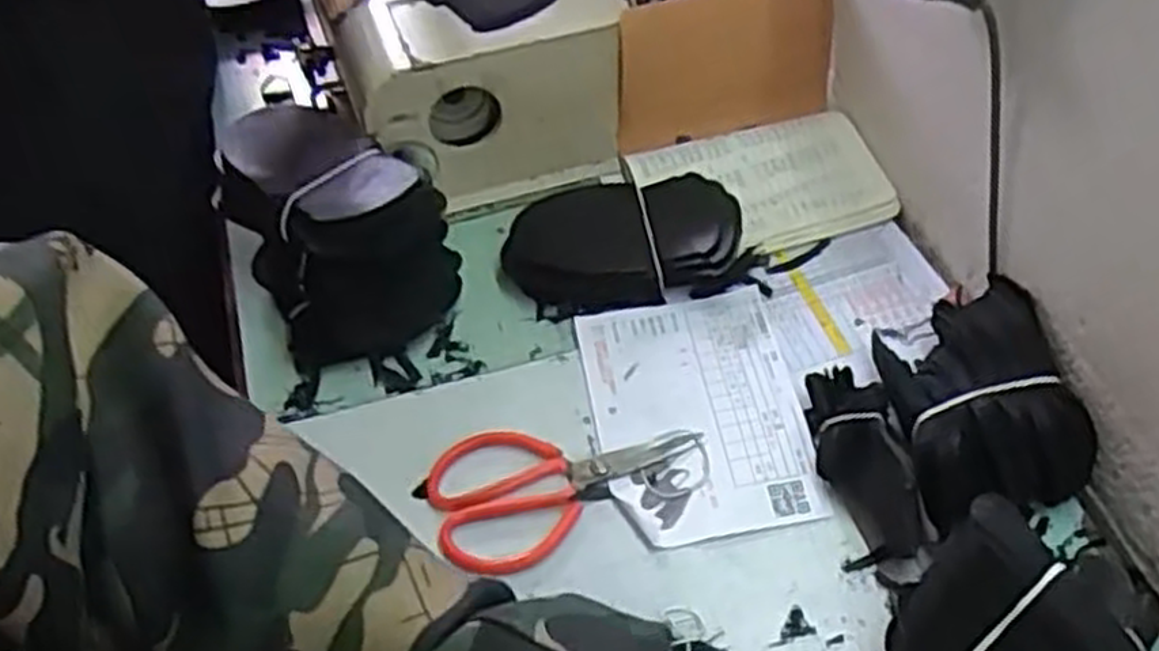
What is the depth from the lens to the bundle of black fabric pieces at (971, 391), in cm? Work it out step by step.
Edges: (993, 277), (1068, 502)
Actual size across the view ≈ 16.3 cm
Apparent size = √((1068 - 993)² + (502 - 277)²) = 237 px
Focal length ≈ 1020 px
Depth = focal length · actual size / apparent size = 1020 · 16.3 / 237 = 70.2 cm
